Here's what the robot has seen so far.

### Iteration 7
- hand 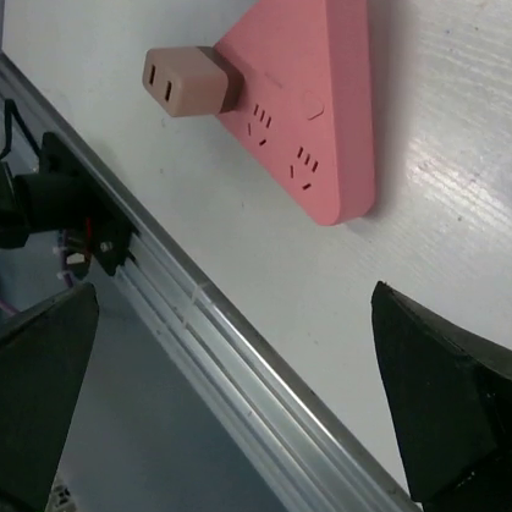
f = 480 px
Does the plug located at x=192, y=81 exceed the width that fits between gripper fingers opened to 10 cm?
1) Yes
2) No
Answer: 2
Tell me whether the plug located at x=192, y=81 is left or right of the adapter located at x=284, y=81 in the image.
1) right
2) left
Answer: 2

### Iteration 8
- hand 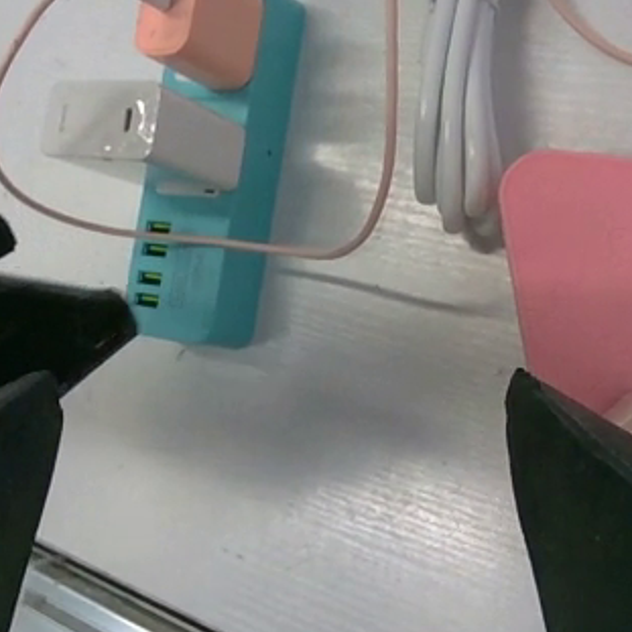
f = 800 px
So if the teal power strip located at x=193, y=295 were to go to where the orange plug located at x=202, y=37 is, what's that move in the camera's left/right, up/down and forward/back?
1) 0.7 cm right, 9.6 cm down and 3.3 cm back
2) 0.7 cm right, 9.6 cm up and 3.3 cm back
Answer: 2
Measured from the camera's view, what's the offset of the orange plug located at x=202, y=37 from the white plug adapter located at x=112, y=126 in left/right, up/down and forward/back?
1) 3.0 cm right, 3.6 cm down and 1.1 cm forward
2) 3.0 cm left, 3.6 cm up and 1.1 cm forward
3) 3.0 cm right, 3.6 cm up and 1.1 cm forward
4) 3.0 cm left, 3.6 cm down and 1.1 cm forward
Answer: 3
